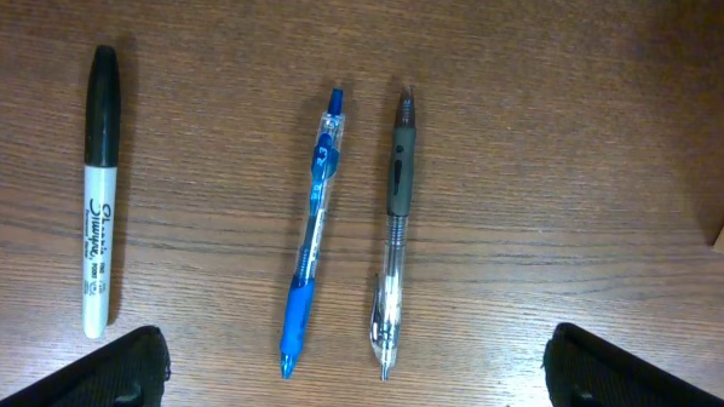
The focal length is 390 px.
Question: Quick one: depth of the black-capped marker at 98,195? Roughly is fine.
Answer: It's roughly 173 mm from the lens.

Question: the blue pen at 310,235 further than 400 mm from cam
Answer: No.

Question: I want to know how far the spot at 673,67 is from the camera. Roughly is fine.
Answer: Roughly 181 mm from the viewpoint.

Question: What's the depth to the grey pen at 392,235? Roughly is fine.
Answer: Roughly 185 mm from the viewpoint.

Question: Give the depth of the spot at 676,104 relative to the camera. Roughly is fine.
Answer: That's 185 mm.

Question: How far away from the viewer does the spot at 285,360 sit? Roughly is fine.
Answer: The camera is 196 mm from the spot at 285,360.

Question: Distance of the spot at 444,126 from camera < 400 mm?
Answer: Yes.

